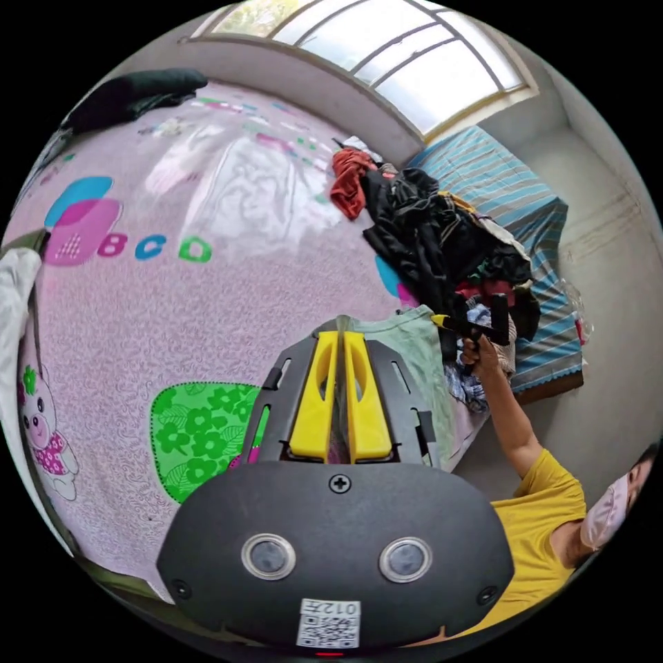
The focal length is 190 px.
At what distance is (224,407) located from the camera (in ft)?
0.559

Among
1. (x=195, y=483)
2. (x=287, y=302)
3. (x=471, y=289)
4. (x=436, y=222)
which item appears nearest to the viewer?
(x=195, y=483)

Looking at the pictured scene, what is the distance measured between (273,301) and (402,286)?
0.403 metres

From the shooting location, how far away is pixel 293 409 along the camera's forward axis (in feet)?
0.247

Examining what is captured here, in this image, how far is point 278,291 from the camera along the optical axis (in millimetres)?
261

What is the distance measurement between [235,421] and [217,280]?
0.165 m

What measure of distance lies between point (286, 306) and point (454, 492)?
25.9cm

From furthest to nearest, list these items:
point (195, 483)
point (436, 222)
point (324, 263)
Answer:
point (436, 222), point (324, 263), point (195, 483)

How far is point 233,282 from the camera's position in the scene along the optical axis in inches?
8.71

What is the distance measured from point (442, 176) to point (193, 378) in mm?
2044

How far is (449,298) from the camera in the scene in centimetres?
56.0

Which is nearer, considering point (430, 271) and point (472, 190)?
point (430, 271)

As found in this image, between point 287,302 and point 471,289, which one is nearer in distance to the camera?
point 287,302

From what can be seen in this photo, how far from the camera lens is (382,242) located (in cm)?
51.5

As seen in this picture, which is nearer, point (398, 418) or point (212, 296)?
point (398, 418)

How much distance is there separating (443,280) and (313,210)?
16.71 inches

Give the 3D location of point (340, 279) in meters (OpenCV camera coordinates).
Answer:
(0.014, -0.109, 0.357)

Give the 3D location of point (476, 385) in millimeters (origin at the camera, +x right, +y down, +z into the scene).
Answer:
(494, 165, 552)

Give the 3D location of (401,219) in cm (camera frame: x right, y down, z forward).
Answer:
(21.1, -36.5, 51.6)

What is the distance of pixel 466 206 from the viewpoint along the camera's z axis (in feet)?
2.611

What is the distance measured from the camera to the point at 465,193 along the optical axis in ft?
3.311

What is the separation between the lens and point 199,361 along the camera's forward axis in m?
0.168

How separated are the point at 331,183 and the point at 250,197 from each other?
361 millimetres
